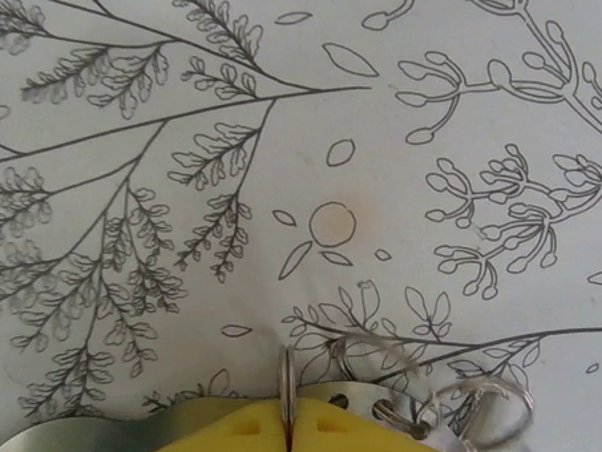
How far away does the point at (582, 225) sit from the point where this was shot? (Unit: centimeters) 10.7 centimeters
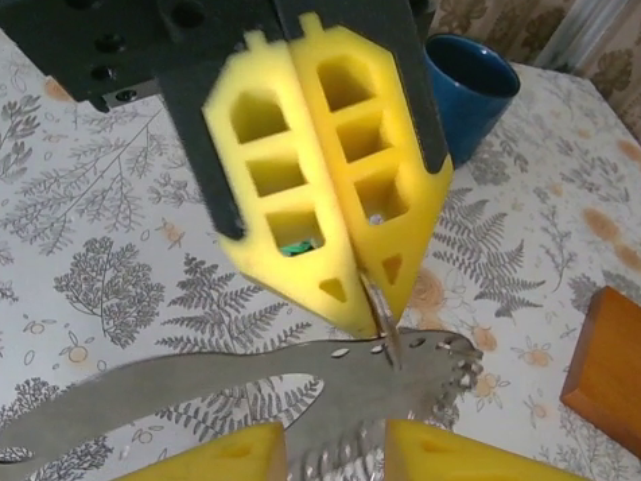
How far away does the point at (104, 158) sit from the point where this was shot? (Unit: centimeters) 36.5 centimeters
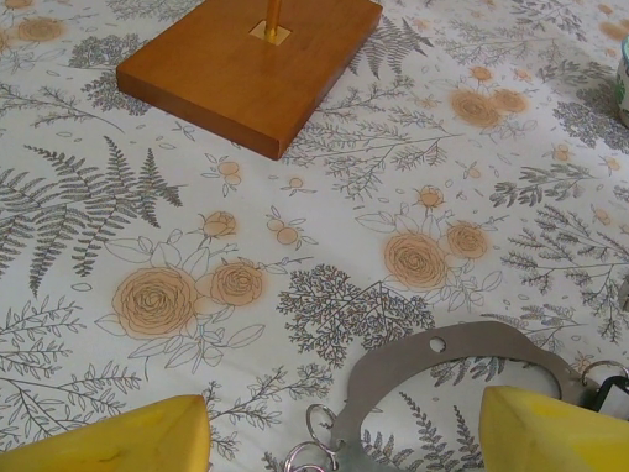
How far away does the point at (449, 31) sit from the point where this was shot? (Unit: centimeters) 46.0 centimeters
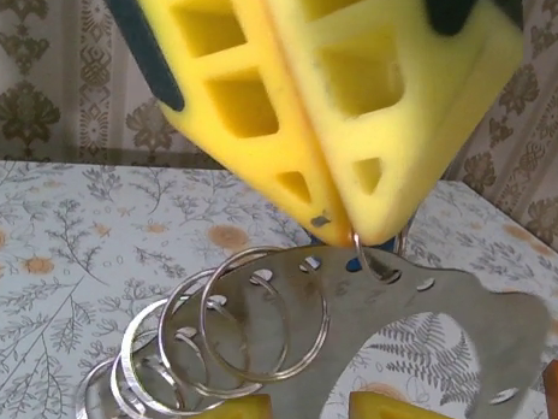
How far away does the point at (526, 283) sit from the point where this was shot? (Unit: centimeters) 50.2 centimeters
